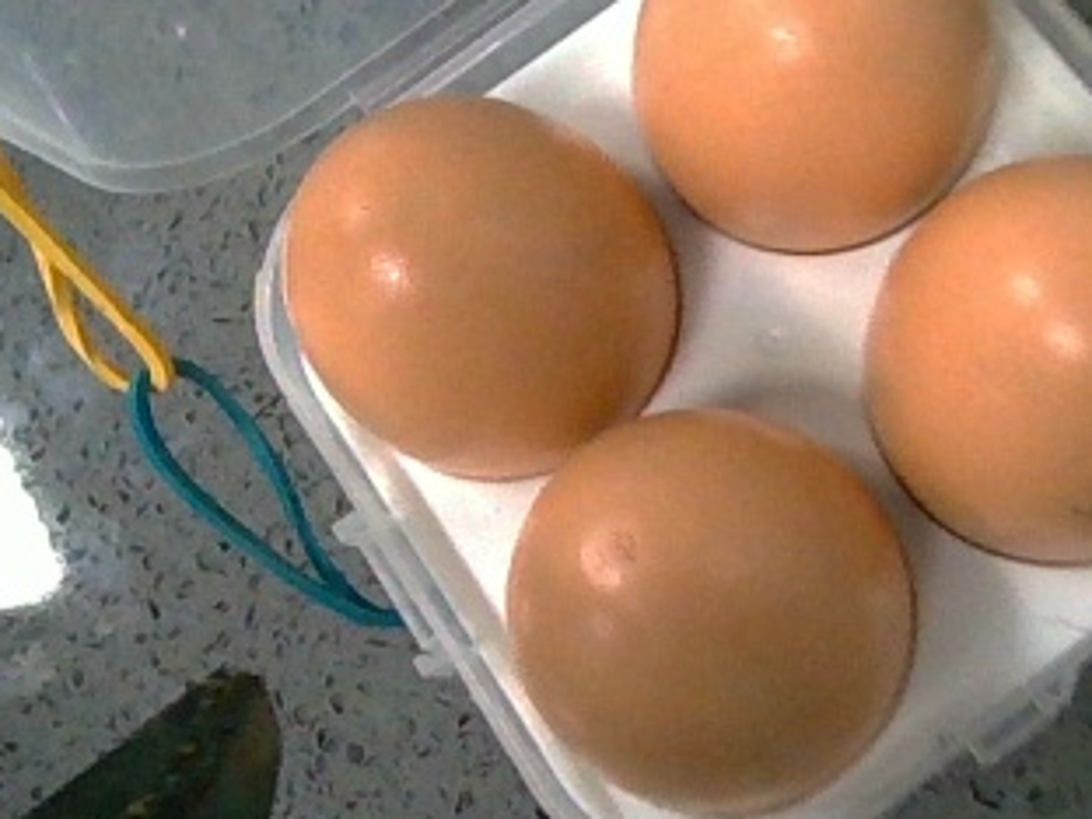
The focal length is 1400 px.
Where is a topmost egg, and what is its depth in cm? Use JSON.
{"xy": [813, 57], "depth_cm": 14.4}
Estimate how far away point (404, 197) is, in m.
0.144
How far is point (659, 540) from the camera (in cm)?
13.0
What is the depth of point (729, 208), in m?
0.158
